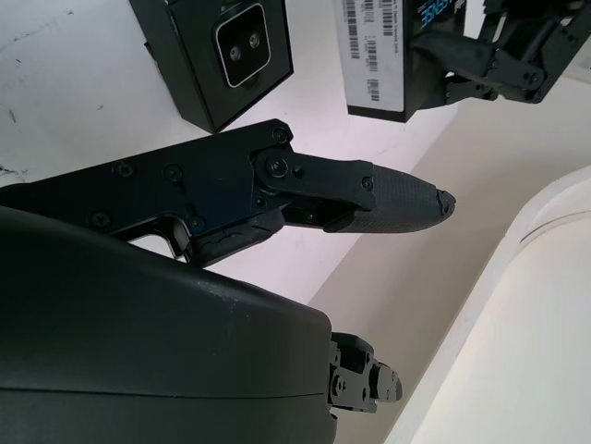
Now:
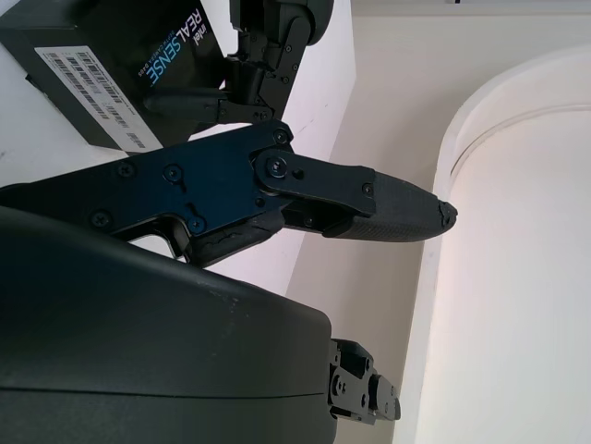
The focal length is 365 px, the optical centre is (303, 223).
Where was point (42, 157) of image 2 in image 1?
[134, 120]
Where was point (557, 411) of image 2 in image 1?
out of view
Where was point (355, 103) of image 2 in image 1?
[443, 138]
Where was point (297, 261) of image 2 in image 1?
[332, 274]
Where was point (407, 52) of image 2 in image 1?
[516, 103]
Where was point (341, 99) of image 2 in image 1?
[430, 130]
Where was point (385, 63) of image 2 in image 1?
[488, 107]
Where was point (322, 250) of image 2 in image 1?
[360, 273]
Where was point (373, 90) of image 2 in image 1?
[466, 131]
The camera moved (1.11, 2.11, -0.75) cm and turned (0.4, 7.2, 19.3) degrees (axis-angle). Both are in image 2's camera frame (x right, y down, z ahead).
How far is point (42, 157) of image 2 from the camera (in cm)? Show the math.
Same point in image 1: (134, 120)
Lens distortion: small
With the camera's turn undone = (134, 120) rotated by (-0.4, -7.2, -19.3) degrees = (49, 189)
Parallax in y = 189 - 157 = 32 px
Pixels from centre = 189 - 223 = -34 px
Depth = (focal length * move down - pixels from centre * move ahead) / parallax = (365 * 2.11 - (-34) * (-0.75)) / 32 = (770.15 - 25.5) / 32 = 744.65 / 32 = 23.3 cm
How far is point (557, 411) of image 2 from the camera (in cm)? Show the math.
Same point in image 1: out of view, so can't triangulate
Depth ≈ 47.5 cm
